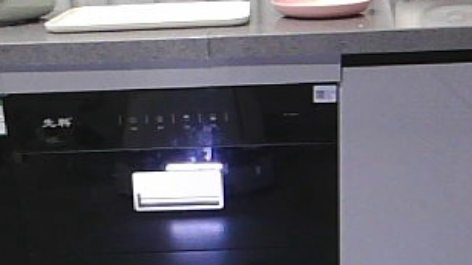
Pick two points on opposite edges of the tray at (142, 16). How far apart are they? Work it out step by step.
Actual size ~ 37.5 cm
Endpoints: (48, 21), (250, 12)
Size in the image = sqrt((250 - 48)**2 + (21 - 12)**2) = 202 px
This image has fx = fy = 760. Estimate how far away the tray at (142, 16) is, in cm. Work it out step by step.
Distance = focal length * actual size / size in the image = 760 * 37.5 / 202 = 141.1 cm
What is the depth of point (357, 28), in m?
1.291
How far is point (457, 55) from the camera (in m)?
1.282
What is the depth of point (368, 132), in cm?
133.1
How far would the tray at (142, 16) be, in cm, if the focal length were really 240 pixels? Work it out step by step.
Distance = focal length * actual size / size in the image = 240 * 37.5 / 202 = 44.6 cm
